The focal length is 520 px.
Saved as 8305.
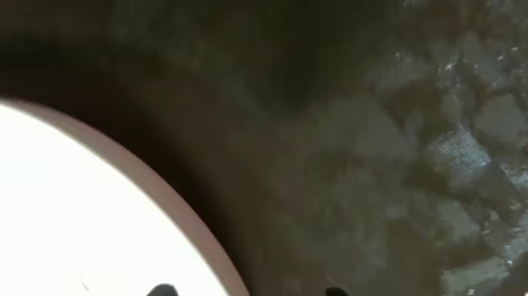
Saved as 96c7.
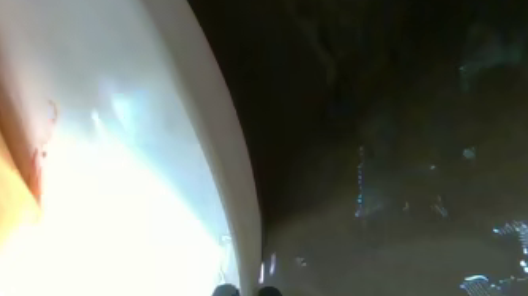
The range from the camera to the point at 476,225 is 8.3 cm.
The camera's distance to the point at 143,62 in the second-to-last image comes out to 14.3 cm.
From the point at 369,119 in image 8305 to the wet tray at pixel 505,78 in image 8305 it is 3.1 cm.
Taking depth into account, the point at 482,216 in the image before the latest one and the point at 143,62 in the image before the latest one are 9.7 cm apart.
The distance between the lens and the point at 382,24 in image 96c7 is 7.3 cm.
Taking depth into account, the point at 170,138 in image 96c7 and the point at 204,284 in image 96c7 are 3.5 cm apart.
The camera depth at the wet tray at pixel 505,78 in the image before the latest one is 11.2 cm.
